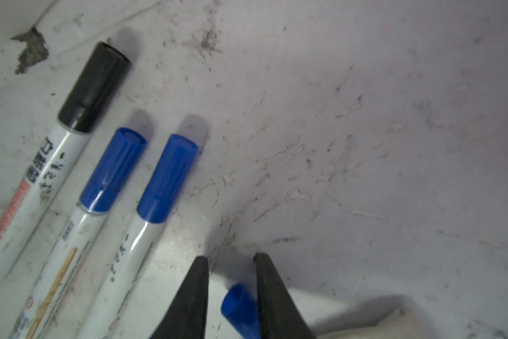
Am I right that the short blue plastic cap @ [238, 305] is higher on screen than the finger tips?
no
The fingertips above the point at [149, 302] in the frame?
yes
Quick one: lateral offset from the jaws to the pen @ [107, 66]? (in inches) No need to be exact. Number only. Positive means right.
-2
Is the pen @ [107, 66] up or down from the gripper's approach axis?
up
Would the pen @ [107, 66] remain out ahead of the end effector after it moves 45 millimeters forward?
no
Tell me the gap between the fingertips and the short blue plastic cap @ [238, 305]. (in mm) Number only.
17
